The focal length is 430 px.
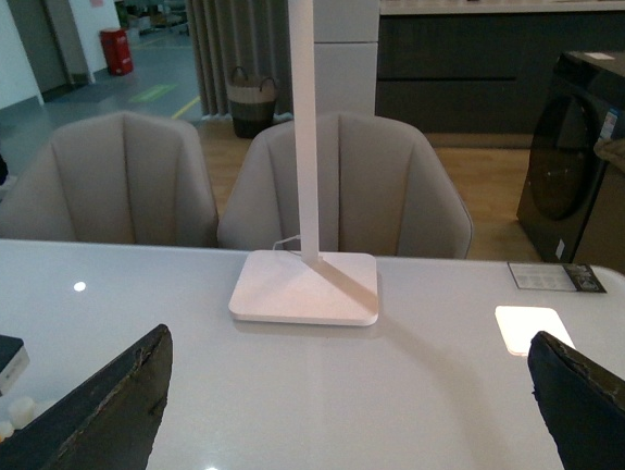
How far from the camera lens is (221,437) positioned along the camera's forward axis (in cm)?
47.8

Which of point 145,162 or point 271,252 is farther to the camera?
point 145,162

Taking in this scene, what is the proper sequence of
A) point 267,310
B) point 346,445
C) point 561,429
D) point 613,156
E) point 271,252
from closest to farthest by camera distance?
point 561,429, point 346,445, point 267,310, point 271,252, point 613,156

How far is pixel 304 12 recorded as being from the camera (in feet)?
1.734

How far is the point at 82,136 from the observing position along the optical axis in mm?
957

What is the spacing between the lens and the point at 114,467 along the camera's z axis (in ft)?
0.247

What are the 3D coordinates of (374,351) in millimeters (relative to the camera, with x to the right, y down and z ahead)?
(84, 159, 584)

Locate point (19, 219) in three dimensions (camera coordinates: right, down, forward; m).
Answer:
(-0.610, -0.033, 0.895)

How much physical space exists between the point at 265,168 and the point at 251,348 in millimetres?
432

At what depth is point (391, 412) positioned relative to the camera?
504 millimetres

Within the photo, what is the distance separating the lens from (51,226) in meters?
0.947

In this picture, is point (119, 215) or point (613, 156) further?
point (613, 156)

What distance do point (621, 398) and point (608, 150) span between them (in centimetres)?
173.9

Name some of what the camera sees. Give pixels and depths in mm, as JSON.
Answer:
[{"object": "white lamp", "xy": [305, 285], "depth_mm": 672}]

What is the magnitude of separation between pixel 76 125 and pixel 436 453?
0.961 meters

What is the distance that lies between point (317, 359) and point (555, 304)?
378 mm

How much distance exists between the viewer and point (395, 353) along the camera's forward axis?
1.907 ft

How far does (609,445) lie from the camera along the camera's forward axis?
0.242 ft
